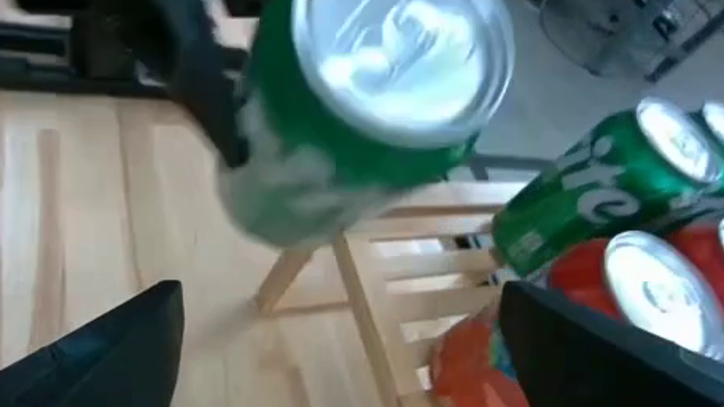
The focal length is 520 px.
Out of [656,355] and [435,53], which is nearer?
[656,355]

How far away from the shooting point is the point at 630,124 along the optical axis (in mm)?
287

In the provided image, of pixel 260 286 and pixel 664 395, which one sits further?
pixel 260 286

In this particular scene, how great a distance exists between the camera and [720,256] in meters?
0.247

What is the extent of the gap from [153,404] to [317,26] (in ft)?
0.278

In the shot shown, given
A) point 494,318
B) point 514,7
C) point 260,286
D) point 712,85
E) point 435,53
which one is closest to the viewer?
point 435,53

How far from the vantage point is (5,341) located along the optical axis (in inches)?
13.27

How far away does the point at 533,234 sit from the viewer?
0.331 meters

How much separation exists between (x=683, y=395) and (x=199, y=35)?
0.146 meters

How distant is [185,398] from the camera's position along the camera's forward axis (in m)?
0.373

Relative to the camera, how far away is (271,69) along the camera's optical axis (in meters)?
0.125

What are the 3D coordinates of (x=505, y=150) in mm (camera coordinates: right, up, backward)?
(595, 224, -2270)

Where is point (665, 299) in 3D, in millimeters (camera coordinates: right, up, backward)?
(113, -36, -206)

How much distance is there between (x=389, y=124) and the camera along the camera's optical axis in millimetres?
119

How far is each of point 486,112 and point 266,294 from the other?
337 mm

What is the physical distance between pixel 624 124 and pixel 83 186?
0.407 meters

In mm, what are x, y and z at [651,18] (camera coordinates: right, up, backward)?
(1545, 995, -2981)

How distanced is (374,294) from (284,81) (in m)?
0.197

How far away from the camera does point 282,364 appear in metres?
0.424

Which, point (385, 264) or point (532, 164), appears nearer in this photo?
point (385, 264)

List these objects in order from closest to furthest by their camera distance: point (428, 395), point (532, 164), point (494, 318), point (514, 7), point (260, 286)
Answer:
1. point (494, 318)
2. point (428, 395)
3. point (260, 286)
4. point (532, 164)
5. point (514, 7)

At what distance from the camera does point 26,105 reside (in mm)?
448

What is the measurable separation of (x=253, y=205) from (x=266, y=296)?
10.94 inches
